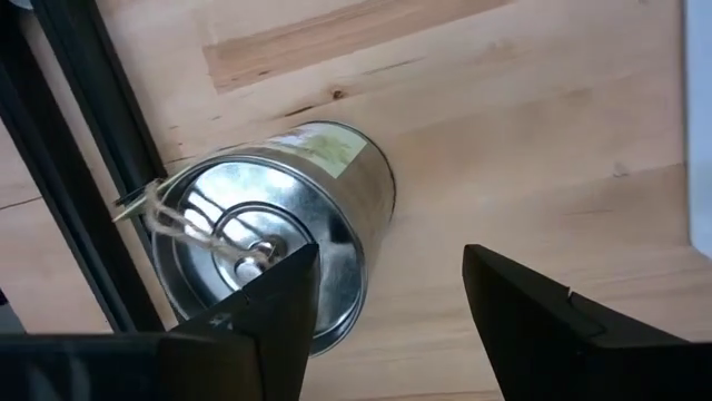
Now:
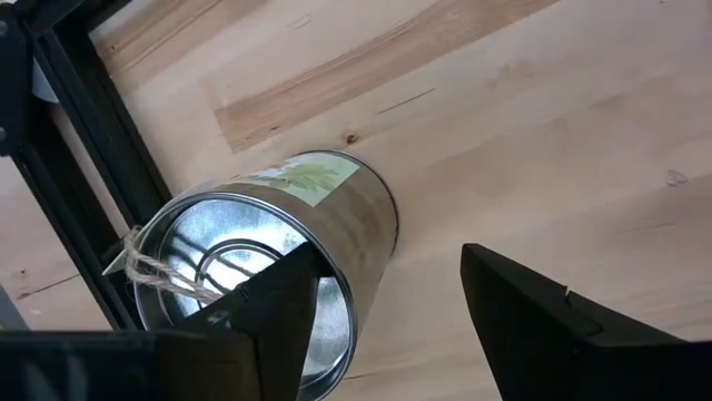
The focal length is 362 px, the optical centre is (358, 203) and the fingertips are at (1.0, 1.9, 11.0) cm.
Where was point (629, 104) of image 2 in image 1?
[596, 98]
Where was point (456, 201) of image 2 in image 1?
[437, 167]
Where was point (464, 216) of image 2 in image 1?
[442, 181]
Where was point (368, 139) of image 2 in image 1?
[355, 97]
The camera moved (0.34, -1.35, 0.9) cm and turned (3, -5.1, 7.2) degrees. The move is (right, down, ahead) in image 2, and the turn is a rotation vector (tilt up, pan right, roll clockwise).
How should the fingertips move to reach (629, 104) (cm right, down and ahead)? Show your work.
Match in image 1: (596, 98)
Lens distortion: small
With the camera's turn undone = (596, 98) rotated by (-3, 5.1, -7.2) degrees = (626, 80)
Parallax in y = 80 − 104 = -24 px
Pixels from centre = 80 − 203 = -123 px
Depth = (focal length × move down − pixels from centre × move ahead) ÷ parallax = (362 × (-1.35) − (-123) × 0.9) ÷ (-24) = (-488.7 − (-110.7)) ÷ (-24) = -378 ÷ (-24) = 15.8 cm
Right of the camera ≈ 12.0 cm
Down from the camera ≈ -4.4 cm
From the fingertips = (right, down, depth) − fingertips = (12.0, -4.4, 15.8) − (1.0, 1.9, 11.0) = (11.0, -6.3, 4.8) cm
Is that point where the fingertips would close? no
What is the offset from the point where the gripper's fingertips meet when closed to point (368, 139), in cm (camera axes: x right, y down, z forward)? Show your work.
Match in image 1: (355, 97)
Lens distortion: small
With the camera's turn undone = (355, 97) rotated by (-3, 5.1, -7.2) degrees = (375, 116)
Parallax in y = 116 − 139 = -23 px
Pixels from centre = 116 − 203 = -87 px
Depth = (focal length × move down − pixels from centre × move ahead) ÷ parallax = (362 × (-1.35) − (-87) × 0.9) ÷ (-23) = (-488.7 − (-78.3)) ÷ (-23) = -410.4 ÷ (-23) = 17.8 cm
Right of the camera = (x − centre x) × depth ÷ focal length = (368 − 358) × 17.8 ÷ 362 = 0.5 cm
Down from the camera = (y − centre y) × depth ÷ focal length = (139 − 203) × 17.8 ÷ 362 = -3.1 cm
From the fingertips = (right, down, depth) − fingertips = (0.5, -3.1, 17.8) − (1.0, 1.9, 11.0) = (-0.5, -5.0, 6.8) cm
Is that point where the fingertips would close? no
